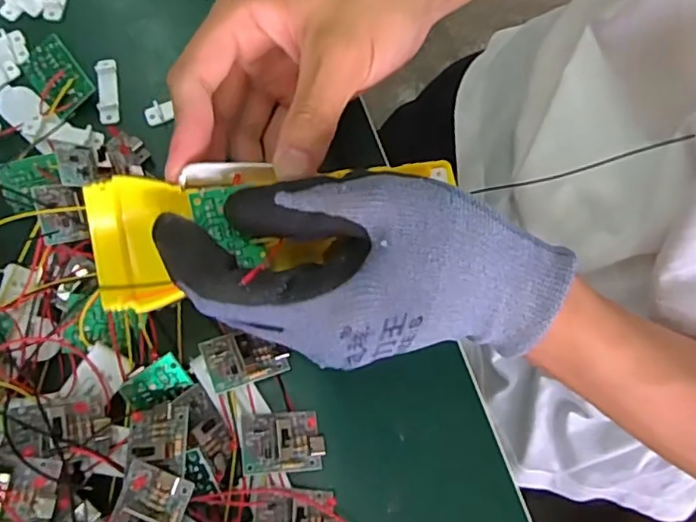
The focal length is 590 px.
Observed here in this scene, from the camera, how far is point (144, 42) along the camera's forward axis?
0.320 metres

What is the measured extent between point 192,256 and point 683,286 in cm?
22.7

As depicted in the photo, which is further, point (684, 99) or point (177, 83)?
point (684, 99)

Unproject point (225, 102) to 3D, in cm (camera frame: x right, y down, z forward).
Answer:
(-5.4, -7.0, 26.1)

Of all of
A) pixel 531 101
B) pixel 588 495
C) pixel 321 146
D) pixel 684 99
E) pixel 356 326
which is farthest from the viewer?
pixel 588 495

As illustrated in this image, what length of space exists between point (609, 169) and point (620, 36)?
7.0 cm

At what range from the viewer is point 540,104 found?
0.365 meters

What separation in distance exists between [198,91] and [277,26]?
4.4 centimetres

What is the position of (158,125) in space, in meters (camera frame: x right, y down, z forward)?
(-0.098, -0.070, 0.308)

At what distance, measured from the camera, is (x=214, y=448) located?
0.257 meters

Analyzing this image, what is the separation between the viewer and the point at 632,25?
1.004 ft

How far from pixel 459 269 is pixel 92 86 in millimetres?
208

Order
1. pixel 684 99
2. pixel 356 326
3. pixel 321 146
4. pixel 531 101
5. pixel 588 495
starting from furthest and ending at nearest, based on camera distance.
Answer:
pixel 588 495, pixel 531 101, pixel 684 99, pixel 321 146, pixel 356 326

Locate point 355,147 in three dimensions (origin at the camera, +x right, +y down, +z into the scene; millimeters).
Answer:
(4, -58, 304)

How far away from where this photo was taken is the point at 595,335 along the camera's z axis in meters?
0.247

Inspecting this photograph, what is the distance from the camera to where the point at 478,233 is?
0.750ft

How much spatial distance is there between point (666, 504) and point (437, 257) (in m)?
0.336

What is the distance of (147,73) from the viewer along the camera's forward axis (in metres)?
0.313

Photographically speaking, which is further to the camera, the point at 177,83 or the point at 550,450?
the point at 550,450

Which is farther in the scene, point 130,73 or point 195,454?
point 130,73

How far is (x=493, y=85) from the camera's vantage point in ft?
1.424

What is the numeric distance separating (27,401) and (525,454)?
0.309 meters

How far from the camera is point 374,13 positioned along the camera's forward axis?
0.244 m
